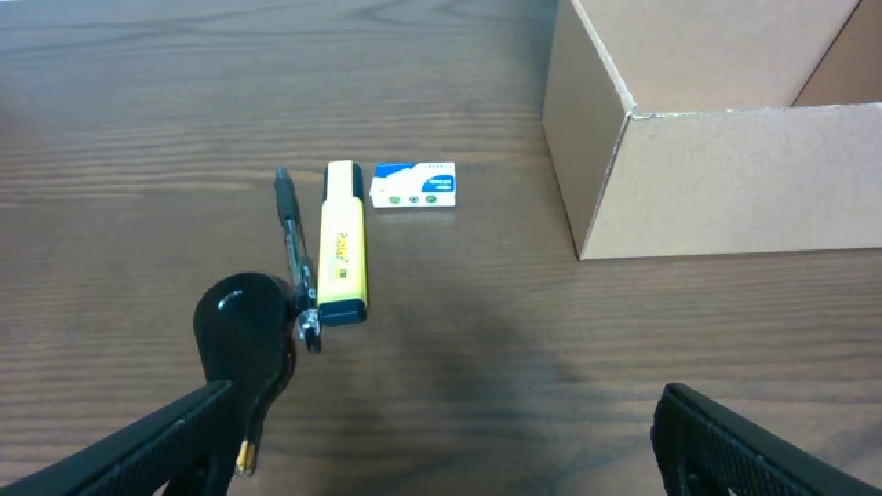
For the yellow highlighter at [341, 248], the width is 2.5 centimeters.
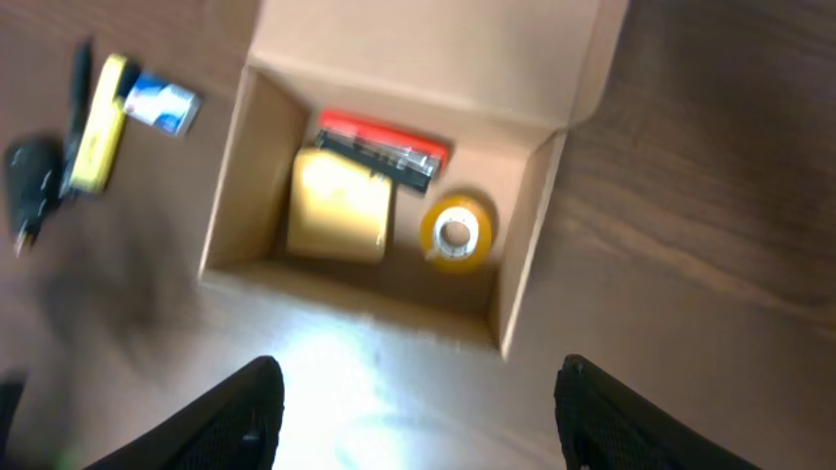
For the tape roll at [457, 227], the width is 5.4 centimeters.
